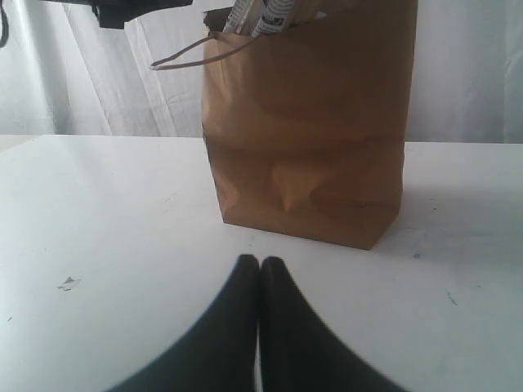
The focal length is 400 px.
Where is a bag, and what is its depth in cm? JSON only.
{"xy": [306, 102], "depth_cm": 42.5}
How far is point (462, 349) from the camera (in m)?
0.33
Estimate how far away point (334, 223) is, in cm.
47.5
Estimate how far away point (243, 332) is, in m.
0.08
